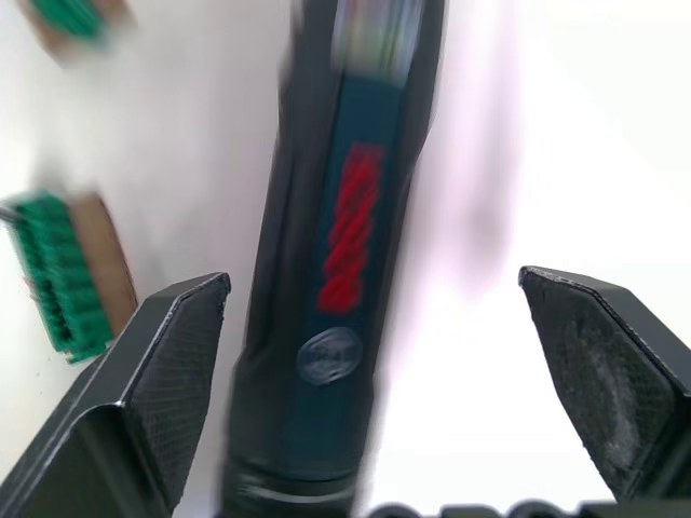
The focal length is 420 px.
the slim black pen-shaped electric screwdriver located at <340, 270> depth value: 8.8 centimetres.
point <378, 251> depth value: 9.0 centimetres.
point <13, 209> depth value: 11.2 centimetres.
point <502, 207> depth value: 12.0 centimetres.
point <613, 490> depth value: 6.9 centimetres.
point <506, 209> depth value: 12.0 centimetres.
